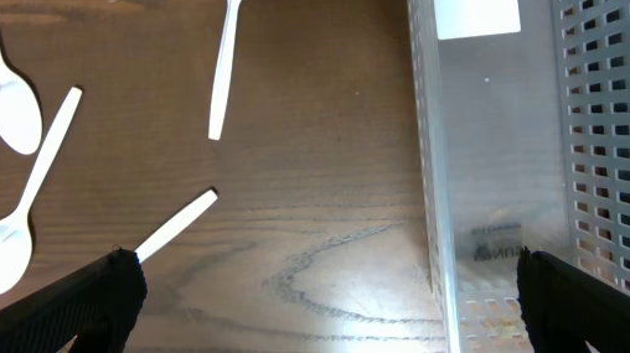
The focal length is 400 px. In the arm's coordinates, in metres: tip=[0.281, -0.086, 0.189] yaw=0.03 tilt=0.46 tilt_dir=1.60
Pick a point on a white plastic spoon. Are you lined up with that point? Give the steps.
White plastic spoon: at (6, 248)
Where the gripper would land: (323, 179)
Offset right in the image ~ -0.237 m
Offset up in the image ~ -0.056 m
Image right, in the arm's axes = (cos(yaw), sin(yaw)) = (cos(0.03), sin(0.03)) = (1.000, 0.030)
Image up, in the arm's axes = (-sin(yaw), cos(yaw)) = (-0.030, 1.000)
Move = offset right * image right + offset up * image up = -0.237 * (1.000, 0.030) + (-0.056) * (-0.030, 1.000) = (-0.235, -0.063) m
New position = tip + move = (0.281, -0.086) + (-0.235, -0.063) = (0.046, -0.149) m
Length of the move = sqrt((-0.235)**2 + (-0.063)**2) = 0.243 m
Lined up (within 0.02 m)? 0.243 >= 0.02, so no
